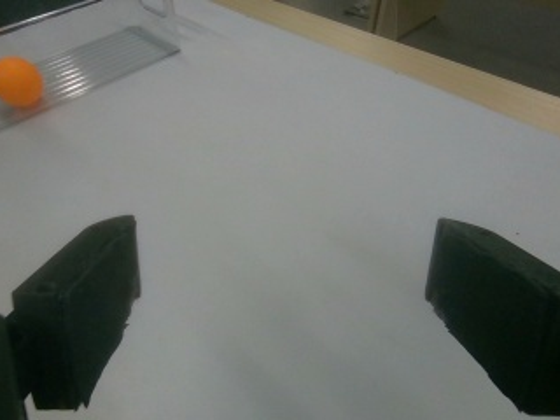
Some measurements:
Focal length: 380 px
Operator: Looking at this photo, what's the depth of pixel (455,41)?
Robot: About 185.4 cm.
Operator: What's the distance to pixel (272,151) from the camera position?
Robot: About 28.9 cm.
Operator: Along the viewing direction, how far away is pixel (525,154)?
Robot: About 29.2 cm.
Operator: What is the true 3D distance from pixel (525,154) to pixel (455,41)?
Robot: About 185.0 cm.
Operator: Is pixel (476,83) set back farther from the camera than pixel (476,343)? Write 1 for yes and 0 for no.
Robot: 1
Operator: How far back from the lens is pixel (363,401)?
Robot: About 17.7 cm.
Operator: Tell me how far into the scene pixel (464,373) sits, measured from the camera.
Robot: About 18.7 cm.
